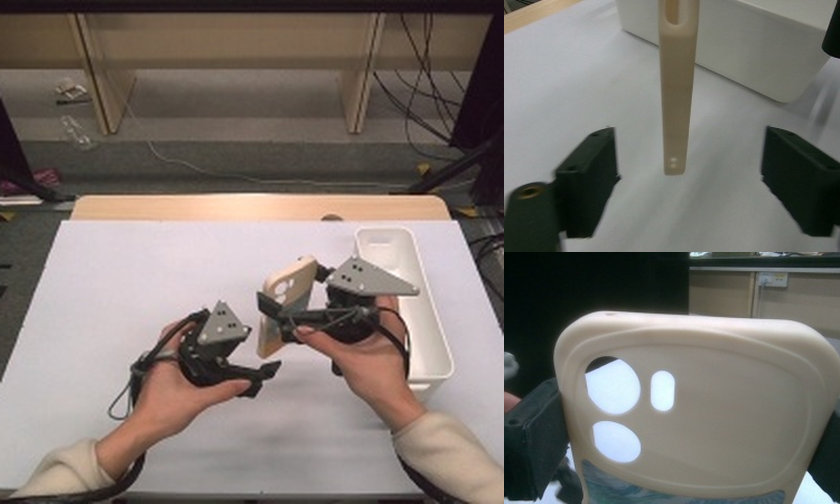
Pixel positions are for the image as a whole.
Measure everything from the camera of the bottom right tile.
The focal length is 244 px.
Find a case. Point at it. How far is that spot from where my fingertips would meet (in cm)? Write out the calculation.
Where the fingertips would meet: pixel (670, 384), depth ≈ 11.2 cm
Case: pixel (705, 420), depth ≈ 7.5 cm
Forward = object depth − fingertip depth = 7.5 − 11.2 = -3.7 cm
Right of the fingertips ≈ 0.8 cm
Down from the fingertips ≈ 0.9 cm
Distance = √(forward² + right² + down²) = √((-3.7)² + 0.8² + 0.9²) = 3.9 cm
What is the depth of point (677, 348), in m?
0.068
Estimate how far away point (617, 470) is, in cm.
8.5
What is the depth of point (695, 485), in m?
0.082
